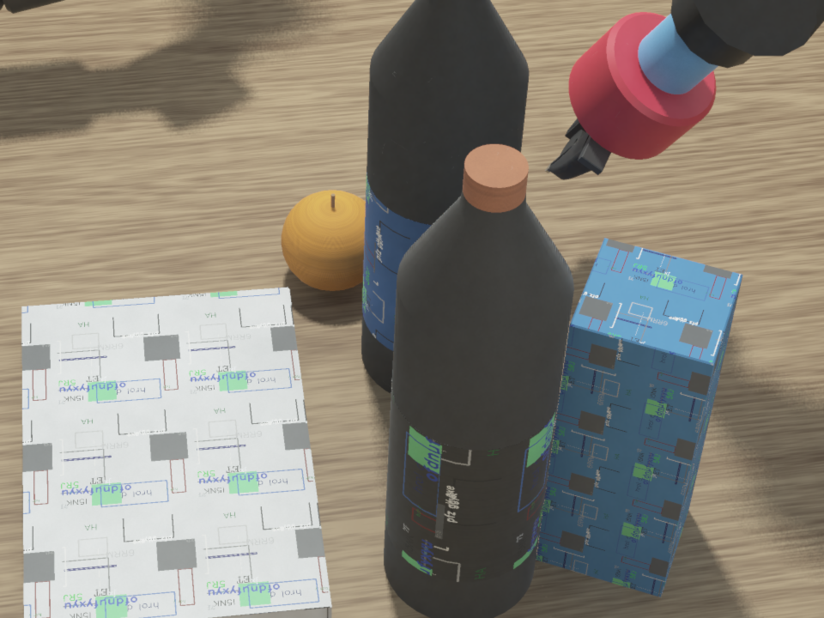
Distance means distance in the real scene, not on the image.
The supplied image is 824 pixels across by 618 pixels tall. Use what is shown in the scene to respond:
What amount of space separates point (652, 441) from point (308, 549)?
0.21m

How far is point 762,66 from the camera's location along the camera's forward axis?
4.828 feet

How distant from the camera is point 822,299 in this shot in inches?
51.54

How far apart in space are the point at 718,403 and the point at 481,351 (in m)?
0.33

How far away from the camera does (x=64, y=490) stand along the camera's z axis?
114.9 centimetres

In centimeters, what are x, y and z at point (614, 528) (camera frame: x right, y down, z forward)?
(11.3, 12.3, 111.0)

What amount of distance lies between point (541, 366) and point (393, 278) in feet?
0.67

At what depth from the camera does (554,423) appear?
1.05 m

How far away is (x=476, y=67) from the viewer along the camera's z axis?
105.8 centimetres

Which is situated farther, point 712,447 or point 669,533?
point 712,447

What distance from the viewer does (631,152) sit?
1196 millimetres

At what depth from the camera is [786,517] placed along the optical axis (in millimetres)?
1185

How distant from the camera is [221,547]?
1126 millimetres

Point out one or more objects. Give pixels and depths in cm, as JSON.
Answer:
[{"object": "box", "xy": [634, 414], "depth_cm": 103.9}]

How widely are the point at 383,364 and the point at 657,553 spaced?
218mm

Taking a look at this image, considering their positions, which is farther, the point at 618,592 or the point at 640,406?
the point at 618,592

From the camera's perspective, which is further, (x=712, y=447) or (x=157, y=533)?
(x=712, y=447)

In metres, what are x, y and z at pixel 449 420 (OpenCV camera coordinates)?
(0.019, 0.056, 0.998)
